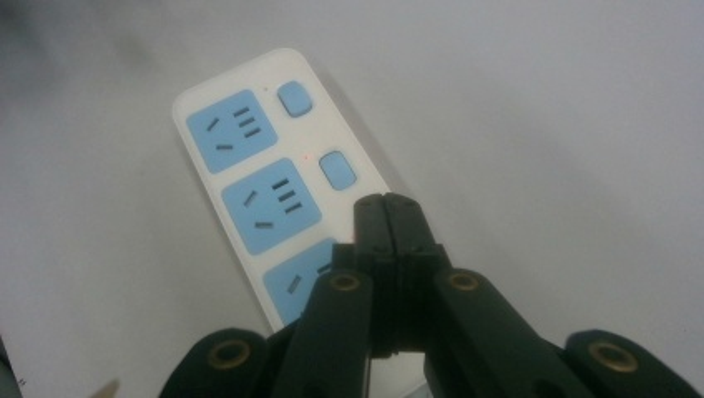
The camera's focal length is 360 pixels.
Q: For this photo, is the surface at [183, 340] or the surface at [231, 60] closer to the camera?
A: The surface at [183, 340].
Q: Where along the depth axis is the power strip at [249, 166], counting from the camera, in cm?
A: ~16.0 cm.
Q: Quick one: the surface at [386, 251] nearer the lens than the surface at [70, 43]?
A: Yes.
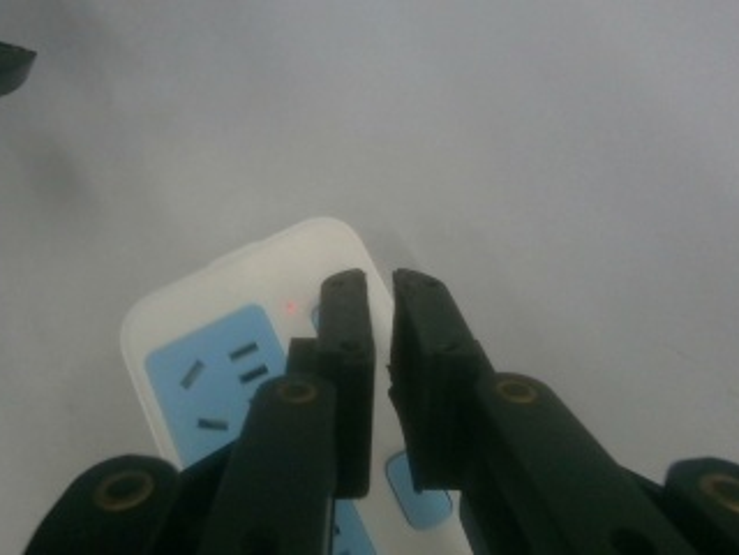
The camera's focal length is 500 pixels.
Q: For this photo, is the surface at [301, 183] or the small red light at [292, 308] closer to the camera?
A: The small red light at [292, 308].
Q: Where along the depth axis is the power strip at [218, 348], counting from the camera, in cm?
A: ~12.7 cm.
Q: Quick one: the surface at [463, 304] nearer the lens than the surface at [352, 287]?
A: No.
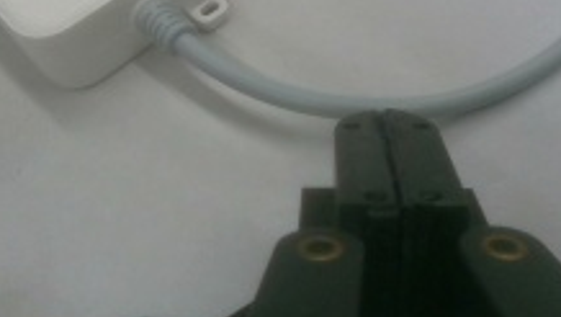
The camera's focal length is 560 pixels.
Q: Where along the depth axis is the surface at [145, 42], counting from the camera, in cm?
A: ~18.6 cm.
